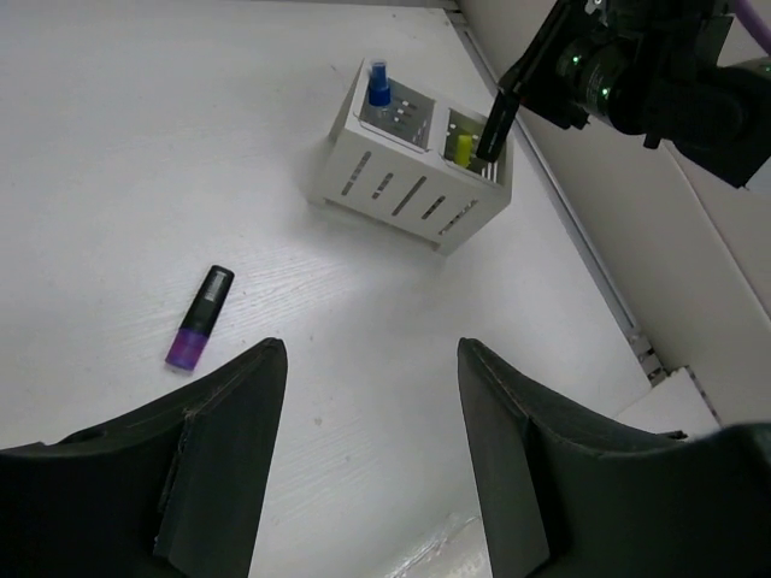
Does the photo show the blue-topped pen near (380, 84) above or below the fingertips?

Above.

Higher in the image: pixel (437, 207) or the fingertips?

Pixel (437, 207).

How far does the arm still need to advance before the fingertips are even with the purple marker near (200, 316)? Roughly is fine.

18cm.

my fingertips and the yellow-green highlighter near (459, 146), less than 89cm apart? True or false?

True.

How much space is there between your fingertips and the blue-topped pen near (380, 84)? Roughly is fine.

39cm.

